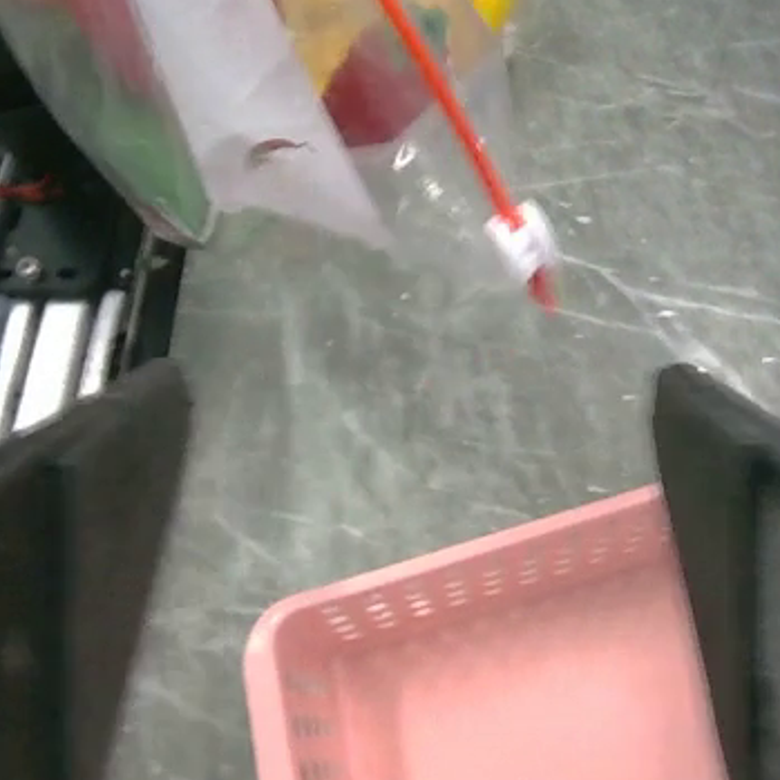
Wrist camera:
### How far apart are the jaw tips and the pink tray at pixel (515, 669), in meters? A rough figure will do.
0.25

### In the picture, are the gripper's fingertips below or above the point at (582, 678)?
above

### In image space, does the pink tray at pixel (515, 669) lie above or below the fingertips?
below

